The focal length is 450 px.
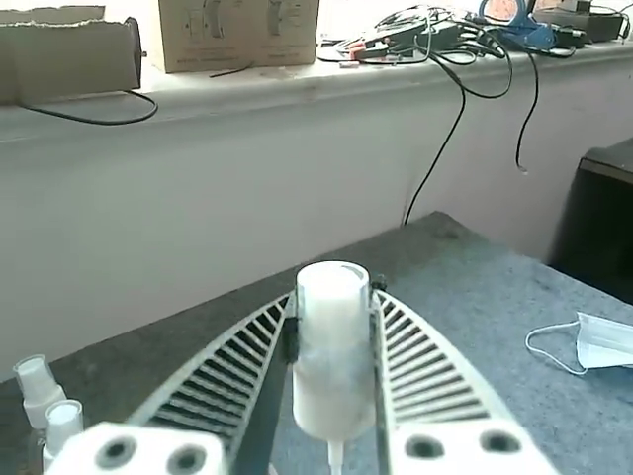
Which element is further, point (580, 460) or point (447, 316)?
point (447, 316)

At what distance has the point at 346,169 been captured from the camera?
2.014ft

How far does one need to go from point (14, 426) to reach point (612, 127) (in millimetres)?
1293

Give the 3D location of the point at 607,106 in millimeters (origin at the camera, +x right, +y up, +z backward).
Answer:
(673, 301, -1031)

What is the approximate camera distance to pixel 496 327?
531 mm

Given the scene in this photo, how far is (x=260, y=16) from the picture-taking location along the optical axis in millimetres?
479

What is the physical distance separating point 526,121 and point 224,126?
62.5cm

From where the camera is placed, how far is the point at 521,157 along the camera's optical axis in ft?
2.911

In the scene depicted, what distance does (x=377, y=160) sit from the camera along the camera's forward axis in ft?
2.111

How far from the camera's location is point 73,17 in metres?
0.397

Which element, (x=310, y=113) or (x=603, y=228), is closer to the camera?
(x=310, y=113)

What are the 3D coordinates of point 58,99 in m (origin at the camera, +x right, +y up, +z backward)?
(-0.189, 0.101, -0.329)

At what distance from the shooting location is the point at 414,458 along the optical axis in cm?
7.4

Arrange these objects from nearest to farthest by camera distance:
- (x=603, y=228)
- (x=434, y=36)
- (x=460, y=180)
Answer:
(x=434, y=36) < (x=460, y=180) < (x=603, y=228)

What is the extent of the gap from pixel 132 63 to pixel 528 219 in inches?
36.40

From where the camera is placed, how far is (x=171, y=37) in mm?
440

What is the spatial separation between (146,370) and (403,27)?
555mm

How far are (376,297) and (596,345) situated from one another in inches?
19.16

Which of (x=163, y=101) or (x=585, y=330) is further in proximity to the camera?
(x=585, y=330)

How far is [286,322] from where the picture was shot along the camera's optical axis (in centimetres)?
12.6

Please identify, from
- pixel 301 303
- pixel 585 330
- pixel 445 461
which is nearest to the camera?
pixel 445 461

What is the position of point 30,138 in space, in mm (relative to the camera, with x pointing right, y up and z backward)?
(-237, 82, -370)

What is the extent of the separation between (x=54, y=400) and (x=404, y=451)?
27.4cm
